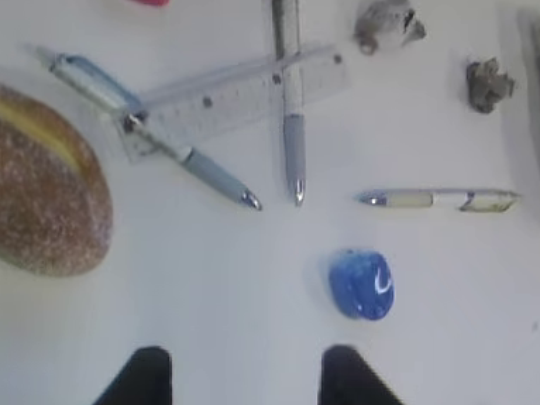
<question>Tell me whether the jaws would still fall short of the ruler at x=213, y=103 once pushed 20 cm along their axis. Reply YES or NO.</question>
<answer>YES</answer>
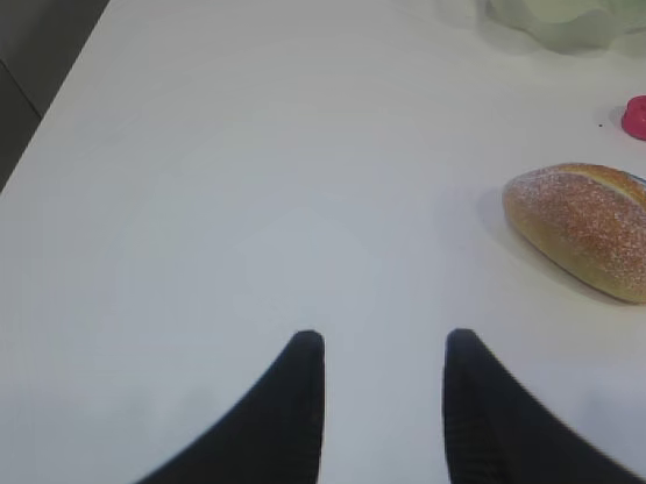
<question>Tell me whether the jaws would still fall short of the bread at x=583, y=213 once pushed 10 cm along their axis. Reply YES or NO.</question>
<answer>YES</answer>
